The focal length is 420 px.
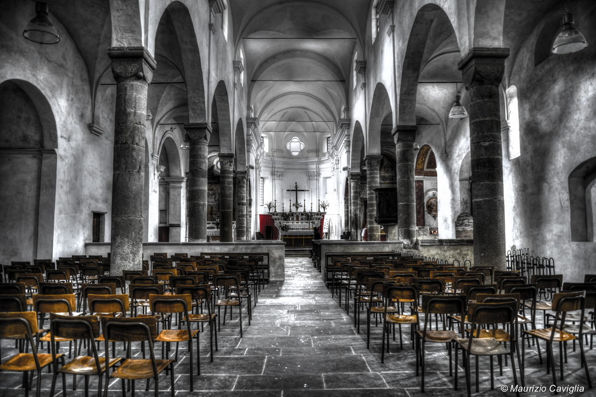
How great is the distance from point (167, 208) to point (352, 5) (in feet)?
53.4

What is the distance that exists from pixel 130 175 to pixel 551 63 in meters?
11.1

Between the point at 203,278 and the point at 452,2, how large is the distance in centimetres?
773

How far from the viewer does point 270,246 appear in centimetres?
1238

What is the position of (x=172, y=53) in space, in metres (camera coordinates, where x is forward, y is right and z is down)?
(14.99, -4.53, -5.23)

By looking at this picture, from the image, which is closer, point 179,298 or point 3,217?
point 179,298

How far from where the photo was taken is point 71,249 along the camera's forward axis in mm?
13102

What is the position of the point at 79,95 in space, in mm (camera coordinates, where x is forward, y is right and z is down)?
(13641, -7161, -3385)

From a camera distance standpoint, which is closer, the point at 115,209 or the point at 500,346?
the point at 500,346

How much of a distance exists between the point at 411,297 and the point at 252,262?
5.25m

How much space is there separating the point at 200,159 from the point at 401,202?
6820mm

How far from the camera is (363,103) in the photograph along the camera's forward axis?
20.1 m

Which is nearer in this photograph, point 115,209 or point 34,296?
point 34,296

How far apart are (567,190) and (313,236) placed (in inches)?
723

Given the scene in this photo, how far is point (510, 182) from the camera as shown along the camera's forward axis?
1362 centimetres

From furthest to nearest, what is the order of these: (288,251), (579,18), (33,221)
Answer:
(288,251) > (33,221) > (579,18)

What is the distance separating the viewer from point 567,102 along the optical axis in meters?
10.7

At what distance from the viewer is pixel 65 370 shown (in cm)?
318

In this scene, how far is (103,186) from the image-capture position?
15.6 m

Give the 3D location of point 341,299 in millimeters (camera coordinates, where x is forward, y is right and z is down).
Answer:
(8680, 907, 2103)

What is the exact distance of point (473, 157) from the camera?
806 centimetres

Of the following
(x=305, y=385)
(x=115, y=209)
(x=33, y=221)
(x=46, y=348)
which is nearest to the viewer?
(x=305, y=385)

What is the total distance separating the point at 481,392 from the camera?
12.0 ft
